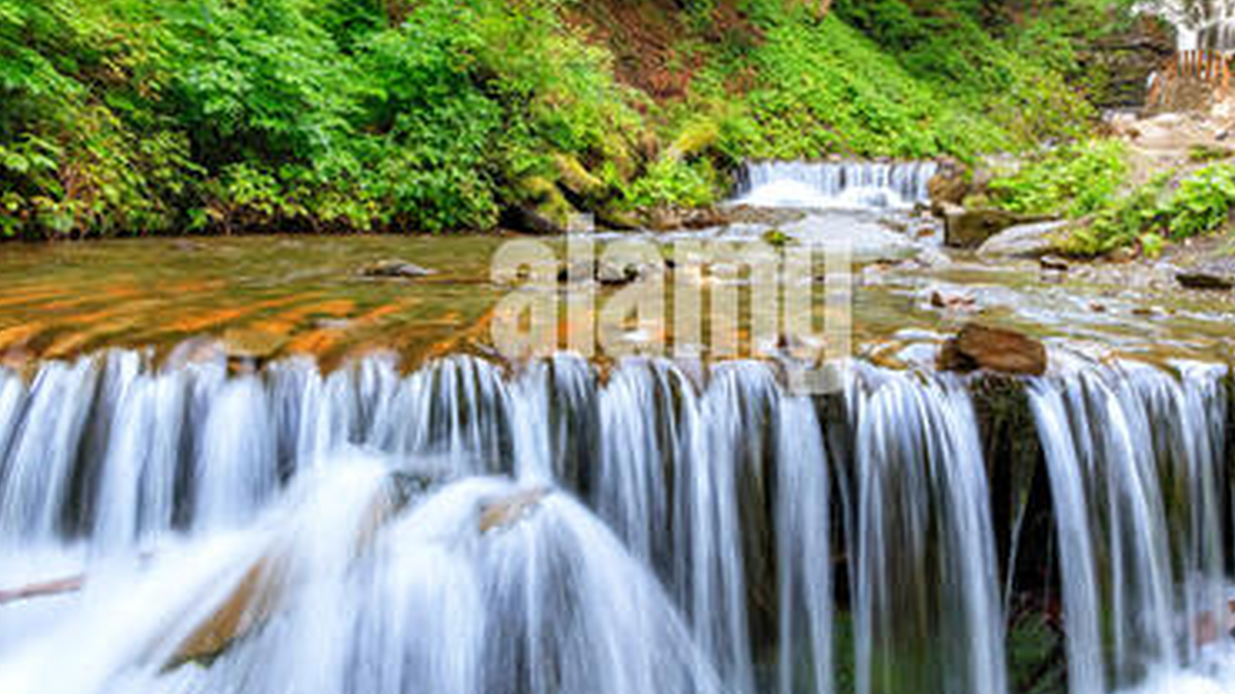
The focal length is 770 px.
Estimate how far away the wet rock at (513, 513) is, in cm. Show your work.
Endpoints: (477, 521), (546, 495)
Physical size ≈ 27.9 cm
Apparent size = √((546 − 477)² + (521 − 495)²) = 74 px
Distance from the camera = focal length × physical size ÷ apparent size = 770 × 27.9 ÷ 74 = 290.3 cm
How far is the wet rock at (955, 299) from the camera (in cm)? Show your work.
Endpoints: (928, 297), (976, 304)
Physical size ≈ 31.5 cm
Apparent size = √((976 − 928)² + (304 − 297)²) = 49 px
Distance from the camera = focal length × physical size ÷ apparent size = 770 × 31.5 ÷ 49 = 495.0 cm
